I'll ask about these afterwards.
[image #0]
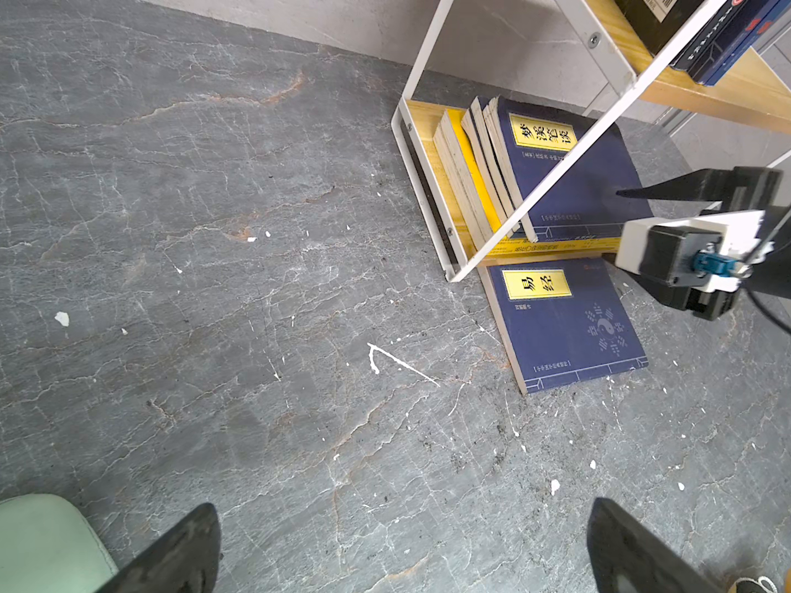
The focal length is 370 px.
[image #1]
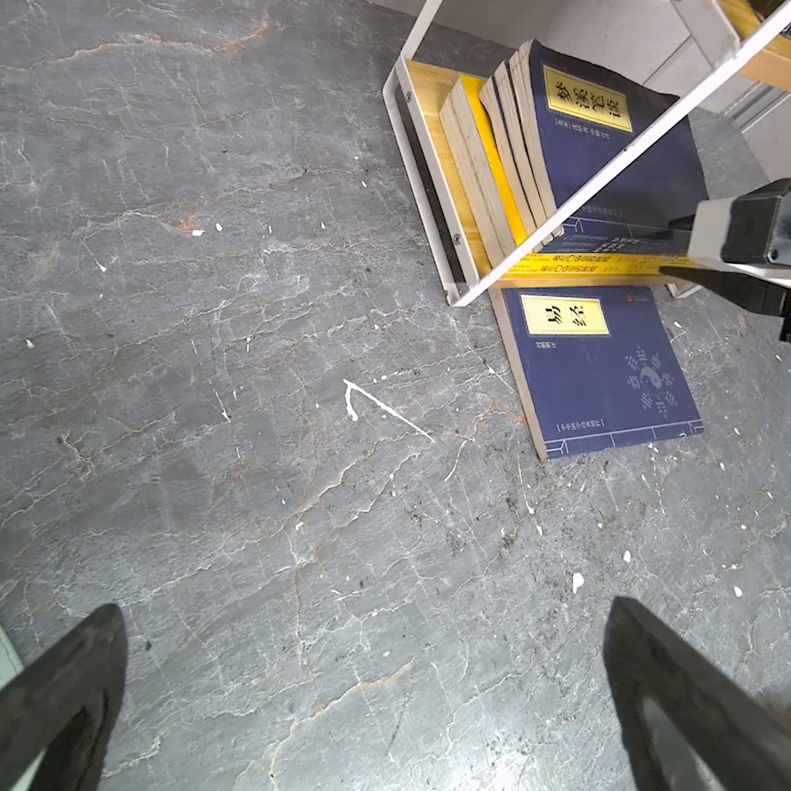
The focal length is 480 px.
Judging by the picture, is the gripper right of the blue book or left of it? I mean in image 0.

left

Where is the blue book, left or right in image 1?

right

